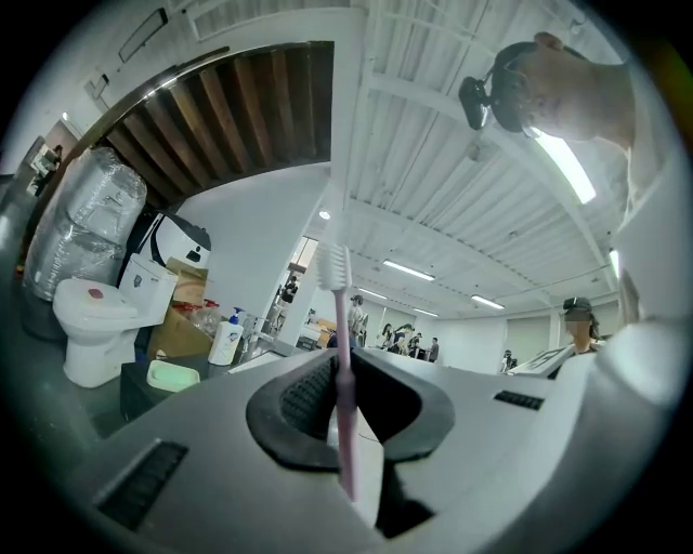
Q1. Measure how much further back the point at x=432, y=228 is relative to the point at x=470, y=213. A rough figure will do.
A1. 0.6 meters

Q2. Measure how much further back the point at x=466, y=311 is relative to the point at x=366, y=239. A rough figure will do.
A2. 1.4 meters

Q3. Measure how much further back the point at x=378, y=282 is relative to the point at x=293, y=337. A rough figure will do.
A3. 2.9 meters

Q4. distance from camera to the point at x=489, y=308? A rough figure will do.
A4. 3.9 meters

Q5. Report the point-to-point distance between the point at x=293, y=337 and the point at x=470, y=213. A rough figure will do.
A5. 3.0 meters

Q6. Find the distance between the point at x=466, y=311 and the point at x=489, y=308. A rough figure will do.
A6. 0.9 meters

